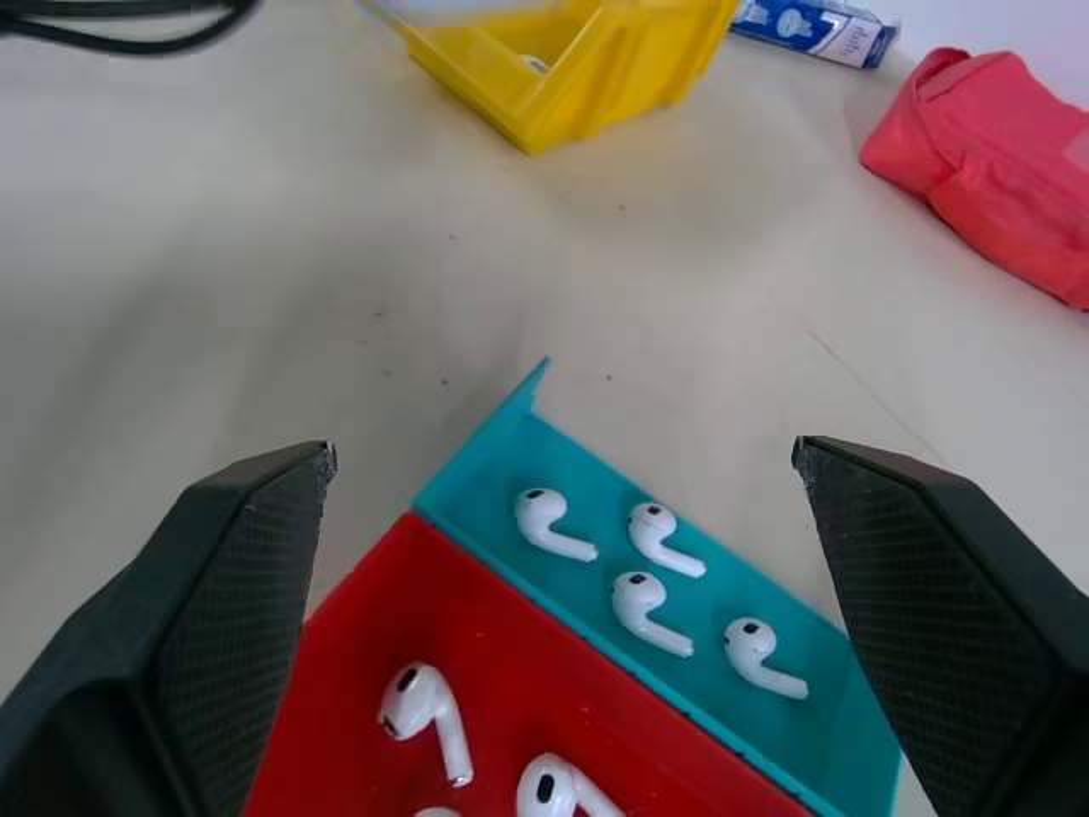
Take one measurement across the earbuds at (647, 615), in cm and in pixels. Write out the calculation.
Physical span ~ 2.7 cm
Edge pixels: (626, 572), (665, 651)
Apparent span = sqrt((665 - 626)**2 + (651 - 572)**2) = 88 px
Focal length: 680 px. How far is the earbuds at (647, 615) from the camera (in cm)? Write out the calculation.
Distance = focal length * physical span / apparent span = 680 * 2.7 / 88 = 20.9 cm
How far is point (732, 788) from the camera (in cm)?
17.9
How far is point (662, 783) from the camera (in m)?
0.190
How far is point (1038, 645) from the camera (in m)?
0.057
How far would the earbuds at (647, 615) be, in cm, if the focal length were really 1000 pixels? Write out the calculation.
Distance = focal length * physical span / apparent span = 1000 * 2.7 / 88 = 30.7 cm
